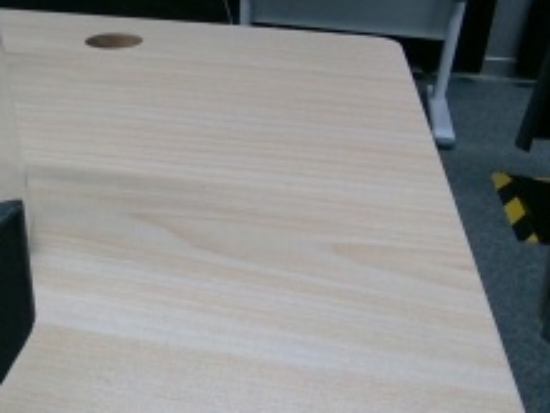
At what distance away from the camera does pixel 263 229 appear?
0.773 feet

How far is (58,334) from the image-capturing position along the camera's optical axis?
6.93 inches

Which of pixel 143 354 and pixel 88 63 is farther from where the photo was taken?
pixel 88 63

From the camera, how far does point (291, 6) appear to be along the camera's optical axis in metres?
2.003

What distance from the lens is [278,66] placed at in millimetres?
427

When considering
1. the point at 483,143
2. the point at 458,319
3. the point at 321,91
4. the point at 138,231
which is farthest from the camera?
the point at 483,143

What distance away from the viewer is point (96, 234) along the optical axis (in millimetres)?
224

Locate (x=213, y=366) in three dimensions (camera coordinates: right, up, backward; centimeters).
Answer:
(-1.9, -5.0, -17.1)

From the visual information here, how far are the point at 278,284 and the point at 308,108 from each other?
6.90 inches

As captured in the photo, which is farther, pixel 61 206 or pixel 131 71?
pixel 131 71

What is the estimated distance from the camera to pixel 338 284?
8.22 inches

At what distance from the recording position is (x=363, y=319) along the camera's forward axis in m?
0.194

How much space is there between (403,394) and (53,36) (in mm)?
433

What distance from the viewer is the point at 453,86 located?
2.273m

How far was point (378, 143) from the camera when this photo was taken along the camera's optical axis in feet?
1.037

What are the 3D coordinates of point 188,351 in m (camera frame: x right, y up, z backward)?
(-0.028, -0.047, -0.175)

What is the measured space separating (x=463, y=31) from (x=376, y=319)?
2331 millimetres

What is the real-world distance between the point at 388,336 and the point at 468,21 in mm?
2332

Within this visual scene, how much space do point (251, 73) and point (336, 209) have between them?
0.190 meters

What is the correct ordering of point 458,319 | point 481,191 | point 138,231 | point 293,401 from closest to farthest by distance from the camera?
point 293,401 < point 458,319 < point 138,231 < point 481,191

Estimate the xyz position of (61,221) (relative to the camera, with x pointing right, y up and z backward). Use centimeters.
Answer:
(-9.2, -0.7, -22.9)

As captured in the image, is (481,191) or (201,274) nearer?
(201,274)

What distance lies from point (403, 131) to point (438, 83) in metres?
1.790
